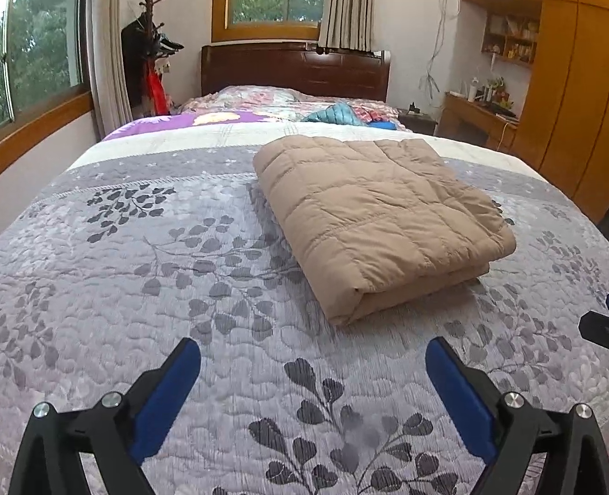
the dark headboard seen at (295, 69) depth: 237 centimeters
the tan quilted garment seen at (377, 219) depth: 28 centimeters
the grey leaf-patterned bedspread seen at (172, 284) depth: 30 centimeters
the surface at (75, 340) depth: 23 centimeters
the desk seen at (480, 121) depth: 209 centimeters
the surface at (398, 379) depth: 23 centimeters
